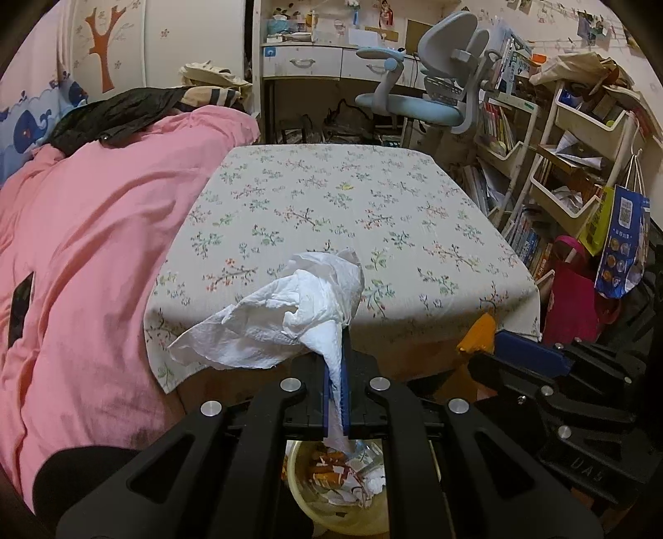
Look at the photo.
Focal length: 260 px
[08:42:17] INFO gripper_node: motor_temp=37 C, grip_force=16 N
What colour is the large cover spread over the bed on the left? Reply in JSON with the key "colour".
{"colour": "pink"}
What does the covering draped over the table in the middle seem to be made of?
It seems to be made of fabric with a printed pattern.
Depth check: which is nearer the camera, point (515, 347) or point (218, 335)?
Point (218, 335).
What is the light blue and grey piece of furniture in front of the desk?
An office chair
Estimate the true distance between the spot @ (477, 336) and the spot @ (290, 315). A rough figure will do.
~11cm.
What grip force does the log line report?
The log line reports a grip force of 16 N.
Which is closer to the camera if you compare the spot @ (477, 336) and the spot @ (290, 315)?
The spot @ (290, 315).
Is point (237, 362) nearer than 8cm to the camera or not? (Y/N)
N.
